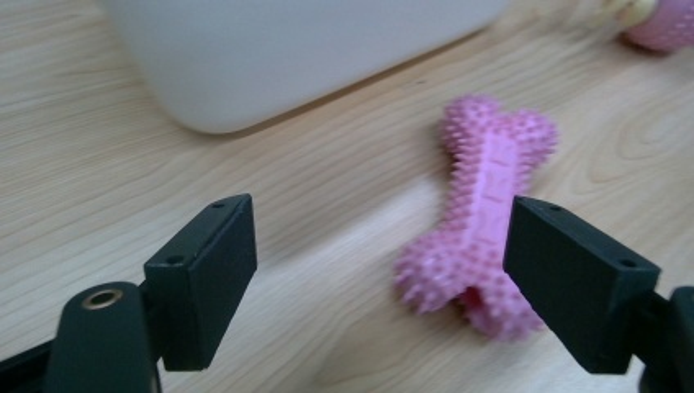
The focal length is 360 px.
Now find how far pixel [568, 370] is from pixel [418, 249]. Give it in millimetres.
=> 77
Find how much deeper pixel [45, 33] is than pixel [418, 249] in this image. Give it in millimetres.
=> 85
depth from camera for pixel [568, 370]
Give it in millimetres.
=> 140
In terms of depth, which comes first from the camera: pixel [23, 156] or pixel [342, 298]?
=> pixel [342, 298]
